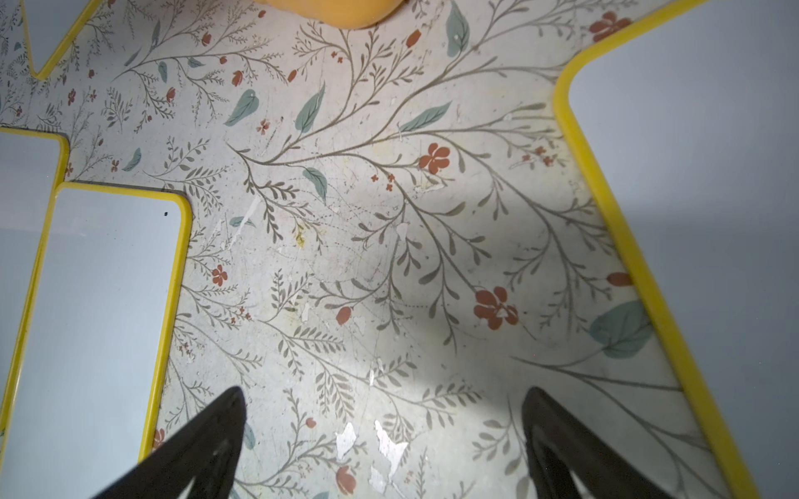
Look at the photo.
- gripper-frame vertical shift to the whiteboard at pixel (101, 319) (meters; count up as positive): -0.075
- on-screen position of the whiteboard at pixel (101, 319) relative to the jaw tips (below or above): above
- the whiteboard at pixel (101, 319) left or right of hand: left
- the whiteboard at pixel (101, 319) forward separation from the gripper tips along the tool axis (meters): 0.125
